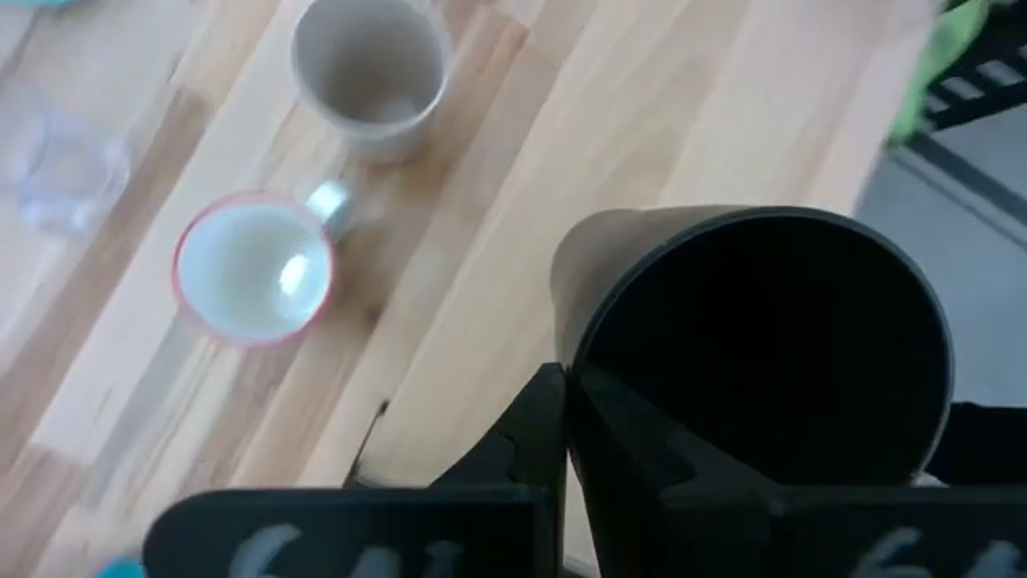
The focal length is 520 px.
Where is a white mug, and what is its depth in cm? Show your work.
Location: (254, 256)
Endpoints: (174, 279), (333, 259)
Size in pixels = sqrt((333 - 174)^2 + (279 - 259)^2) = 160 px
True size: about 8.4 cm
Depth = focal length * true size / size in pixels = 520 * 8.4 / 160 = 27.3 cm
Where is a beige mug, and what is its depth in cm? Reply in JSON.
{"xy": [373, 50], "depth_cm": 33.9}
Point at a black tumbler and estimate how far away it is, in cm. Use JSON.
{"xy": [755, 312], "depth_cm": 15.0}
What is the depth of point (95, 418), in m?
0.363
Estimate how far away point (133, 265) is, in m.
0.369
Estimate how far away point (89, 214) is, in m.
0.364
